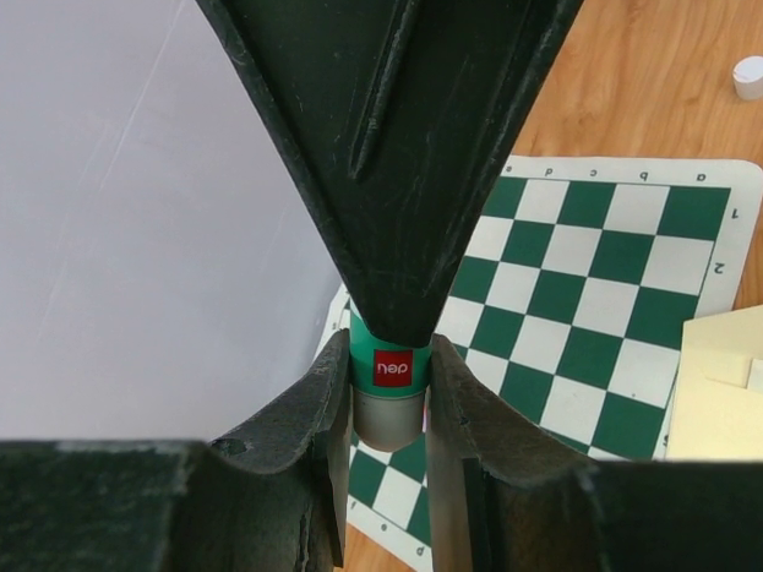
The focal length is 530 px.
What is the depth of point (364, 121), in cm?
8.7
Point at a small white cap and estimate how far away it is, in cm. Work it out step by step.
Pixel: (753, 66)
Edges: (750, 57), (753, 100)
Apparent span = √((753 − 750)² + (100 − 57)²) = 43 px
True span ≈ 2.7 cm
Distance = focal length × true span ÷ apparent span = 530 × 2.7 ÷ 43 = 33.3 cm
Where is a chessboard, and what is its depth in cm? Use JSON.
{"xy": [606, 252], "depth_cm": 37.6}
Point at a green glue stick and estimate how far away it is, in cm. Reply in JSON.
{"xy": [390, 366], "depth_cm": 11.7}
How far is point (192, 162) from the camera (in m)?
0.419
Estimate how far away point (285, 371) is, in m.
0.513
